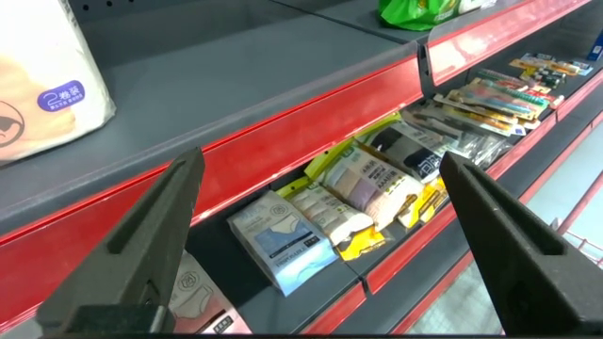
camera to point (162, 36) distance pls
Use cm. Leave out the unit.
33.4

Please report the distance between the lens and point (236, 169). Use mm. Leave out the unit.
201

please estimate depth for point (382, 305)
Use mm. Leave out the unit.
888

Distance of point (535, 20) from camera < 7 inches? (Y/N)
N

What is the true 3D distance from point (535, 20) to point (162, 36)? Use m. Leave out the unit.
0.455

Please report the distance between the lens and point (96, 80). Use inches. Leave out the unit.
7.8

